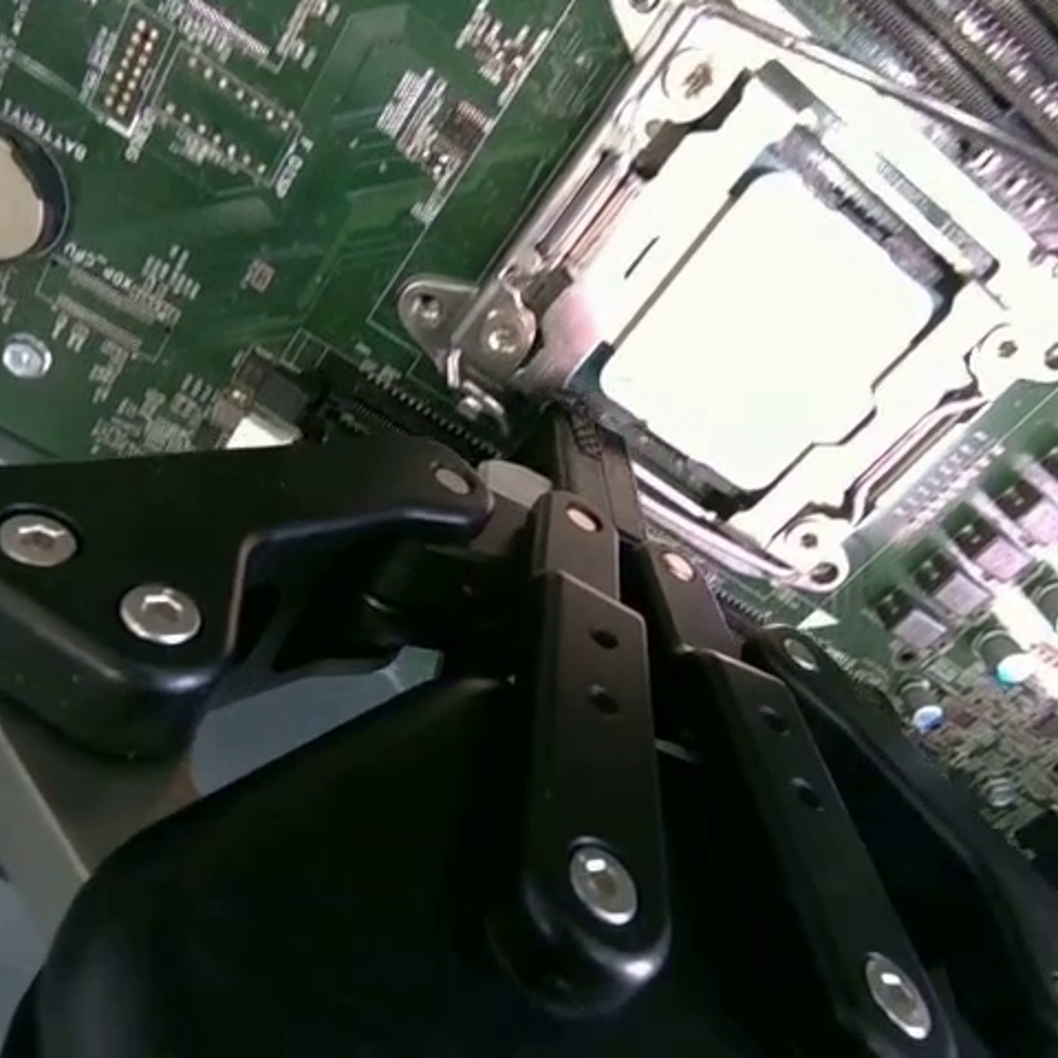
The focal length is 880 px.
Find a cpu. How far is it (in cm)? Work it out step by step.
Position in the image: (772, 311)
Edge pixels: (682, 450), (862, 232)
Apparent size = √((862 - 682)² + (450 - 232)²) = 283 px
True size ≈ 4.4 cm
Distance from the camera = focal length · true size / apparent size = 880 · 4.4 / 283 = 13.7 cm
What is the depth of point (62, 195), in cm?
13.7
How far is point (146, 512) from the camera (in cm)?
8.5
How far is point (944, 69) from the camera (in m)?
0.126
